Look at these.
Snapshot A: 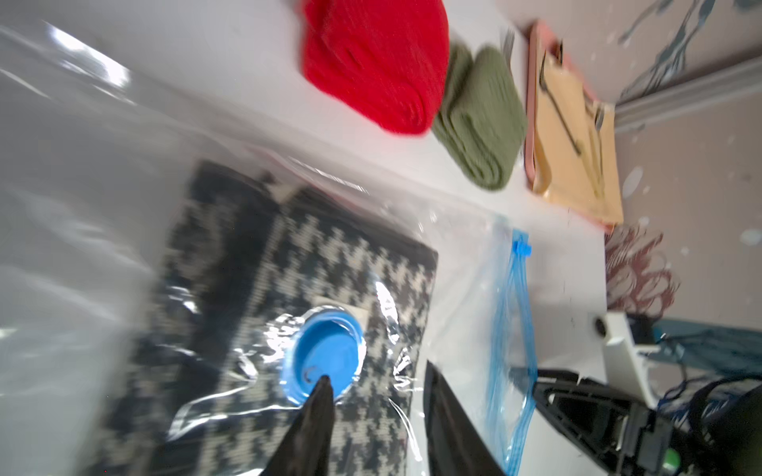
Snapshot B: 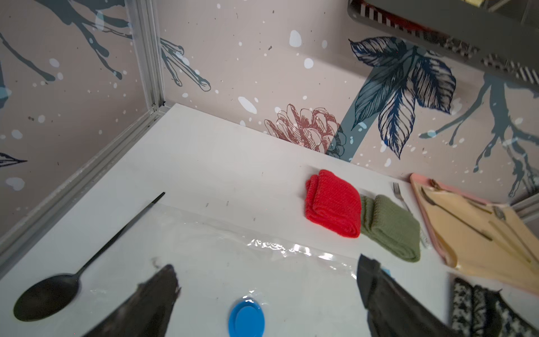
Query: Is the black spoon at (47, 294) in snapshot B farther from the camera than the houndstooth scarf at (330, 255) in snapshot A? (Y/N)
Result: Y
